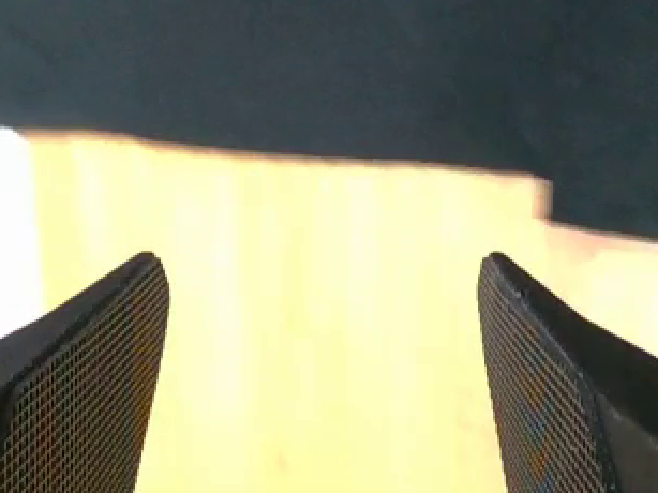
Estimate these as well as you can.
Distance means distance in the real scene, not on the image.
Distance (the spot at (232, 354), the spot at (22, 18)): 14.7 centimetres
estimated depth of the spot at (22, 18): 30.5 centimetres
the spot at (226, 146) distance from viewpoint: 29.1 centimetres
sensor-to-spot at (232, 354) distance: 32.1 centimetres
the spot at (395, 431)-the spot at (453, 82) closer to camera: the spot at (453, 82)
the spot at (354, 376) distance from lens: 29.3 centimetres
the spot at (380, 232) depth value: 27.2 centimetres
